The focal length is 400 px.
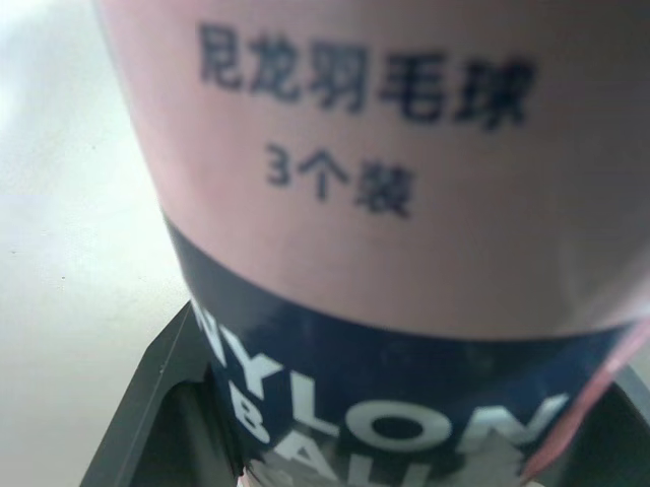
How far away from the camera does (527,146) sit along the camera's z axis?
0.127 feet

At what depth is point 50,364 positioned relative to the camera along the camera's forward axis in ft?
0.411

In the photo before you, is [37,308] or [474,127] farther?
[37,308]

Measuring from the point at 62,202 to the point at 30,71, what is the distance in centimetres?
6.5

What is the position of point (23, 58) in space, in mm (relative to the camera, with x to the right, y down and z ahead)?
(-127, -78, 166)

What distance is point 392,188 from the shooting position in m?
0.042

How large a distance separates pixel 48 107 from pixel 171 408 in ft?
0.508

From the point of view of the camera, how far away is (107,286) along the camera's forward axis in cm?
13.5

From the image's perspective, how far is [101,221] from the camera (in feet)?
0.471

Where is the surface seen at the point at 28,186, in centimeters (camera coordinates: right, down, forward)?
(-11.1, -2.1, 14.7)

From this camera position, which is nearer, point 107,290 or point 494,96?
point 494,96

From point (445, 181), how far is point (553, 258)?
1.6cm

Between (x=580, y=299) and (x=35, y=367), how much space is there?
0.149 metres

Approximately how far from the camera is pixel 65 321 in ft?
0.428

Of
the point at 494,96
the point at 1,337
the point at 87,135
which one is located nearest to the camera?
the point at 494,96

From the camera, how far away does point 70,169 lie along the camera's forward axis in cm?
15.0

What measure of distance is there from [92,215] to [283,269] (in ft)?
0.406

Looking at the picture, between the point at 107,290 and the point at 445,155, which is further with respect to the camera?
the point at 107,290

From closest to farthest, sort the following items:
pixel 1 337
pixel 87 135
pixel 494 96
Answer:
pixel 494 96, pixel 1 337, pixel 87 135

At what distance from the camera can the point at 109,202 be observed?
0.146m

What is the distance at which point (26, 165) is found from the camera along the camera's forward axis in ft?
0.490

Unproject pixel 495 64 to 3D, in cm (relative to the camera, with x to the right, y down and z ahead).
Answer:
(1.5, -1.6, 3.6)

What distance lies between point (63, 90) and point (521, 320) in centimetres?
18.8
